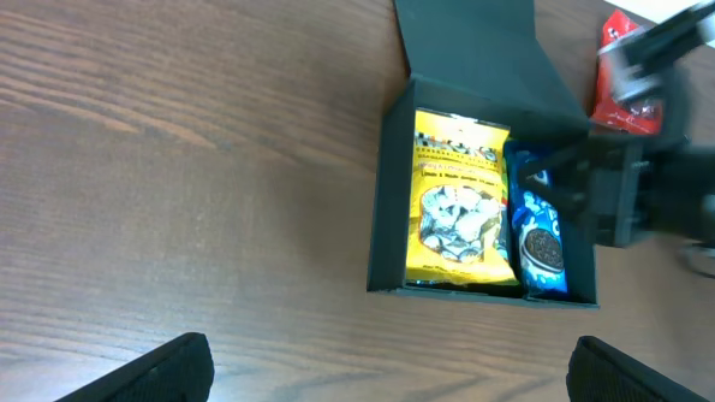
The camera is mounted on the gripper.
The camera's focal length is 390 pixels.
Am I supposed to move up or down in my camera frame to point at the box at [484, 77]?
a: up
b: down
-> a: up
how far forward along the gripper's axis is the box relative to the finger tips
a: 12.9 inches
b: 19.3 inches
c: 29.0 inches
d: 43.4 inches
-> a: 12.9 inches
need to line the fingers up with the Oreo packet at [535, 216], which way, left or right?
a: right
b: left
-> a: right
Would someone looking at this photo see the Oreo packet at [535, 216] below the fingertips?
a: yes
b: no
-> b: no
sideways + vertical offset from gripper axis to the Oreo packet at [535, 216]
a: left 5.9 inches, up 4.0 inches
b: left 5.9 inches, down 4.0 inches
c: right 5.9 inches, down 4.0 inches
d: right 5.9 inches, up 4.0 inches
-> c: right 5.9 inches, down 4.0 inches
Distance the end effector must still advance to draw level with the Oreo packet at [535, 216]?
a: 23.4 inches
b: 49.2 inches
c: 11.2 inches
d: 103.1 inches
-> c: 11.2 inches
